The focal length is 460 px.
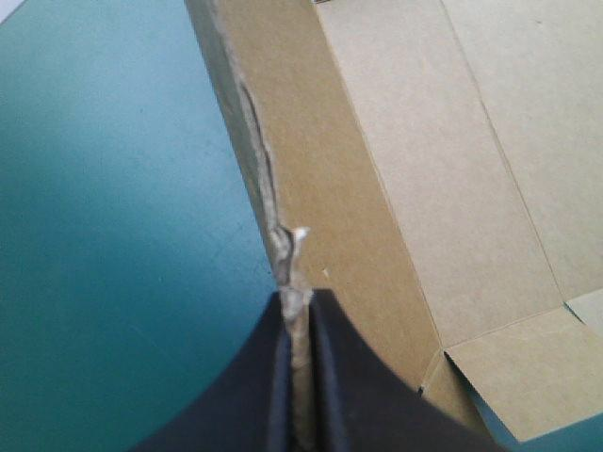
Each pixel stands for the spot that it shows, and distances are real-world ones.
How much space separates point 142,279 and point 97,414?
108 millimetres

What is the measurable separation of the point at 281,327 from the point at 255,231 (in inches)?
11.63

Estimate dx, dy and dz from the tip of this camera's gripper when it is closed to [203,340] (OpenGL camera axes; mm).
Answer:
(-76, -78, -252)

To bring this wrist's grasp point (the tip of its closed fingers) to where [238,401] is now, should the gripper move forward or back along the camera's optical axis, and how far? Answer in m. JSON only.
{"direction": "back", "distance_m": 0.049}

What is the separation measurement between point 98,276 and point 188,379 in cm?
11.6

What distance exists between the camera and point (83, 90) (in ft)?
1.423

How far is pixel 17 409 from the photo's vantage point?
0.375 meters

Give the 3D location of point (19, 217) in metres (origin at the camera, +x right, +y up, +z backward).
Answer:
(-0.243, -0.012, -0.411)

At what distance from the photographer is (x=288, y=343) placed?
91 mm

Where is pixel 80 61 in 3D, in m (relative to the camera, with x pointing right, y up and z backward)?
(-0.204, 0.133, -0.441)

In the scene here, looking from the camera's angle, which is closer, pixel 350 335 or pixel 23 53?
pixel 350 335

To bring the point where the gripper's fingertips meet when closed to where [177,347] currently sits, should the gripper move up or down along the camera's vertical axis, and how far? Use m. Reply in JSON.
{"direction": "down", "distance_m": 0.083}

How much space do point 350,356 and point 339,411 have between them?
1.8 centimetres

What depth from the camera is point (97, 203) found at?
1.339 ft

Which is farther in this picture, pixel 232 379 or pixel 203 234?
pixel 203 234

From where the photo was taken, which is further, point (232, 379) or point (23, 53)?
point (23, 53)

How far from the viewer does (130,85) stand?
0.430 m

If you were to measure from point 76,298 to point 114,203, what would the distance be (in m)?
0.084

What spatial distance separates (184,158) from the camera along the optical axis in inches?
16.05

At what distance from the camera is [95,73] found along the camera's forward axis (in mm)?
437

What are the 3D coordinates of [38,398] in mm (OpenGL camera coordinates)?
(-207, -157, -376)

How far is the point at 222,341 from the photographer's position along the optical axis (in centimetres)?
37.0

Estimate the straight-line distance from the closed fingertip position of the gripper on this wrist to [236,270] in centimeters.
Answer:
26.9

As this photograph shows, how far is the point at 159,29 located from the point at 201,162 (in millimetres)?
141

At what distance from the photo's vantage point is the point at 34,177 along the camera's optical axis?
419 mm
